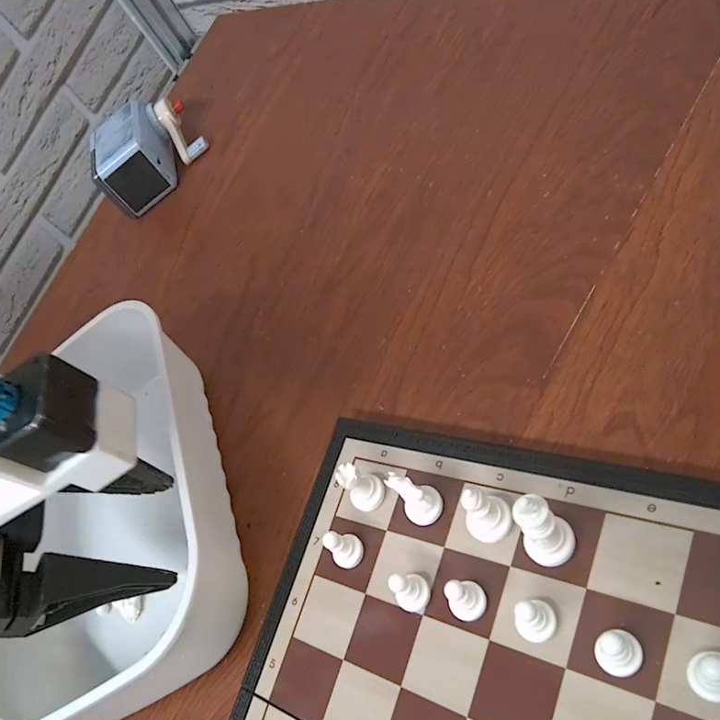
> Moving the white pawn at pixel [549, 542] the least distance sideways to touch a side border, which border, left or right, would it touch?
Right.
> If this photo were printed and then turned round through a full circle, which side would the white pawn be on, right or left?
Right.
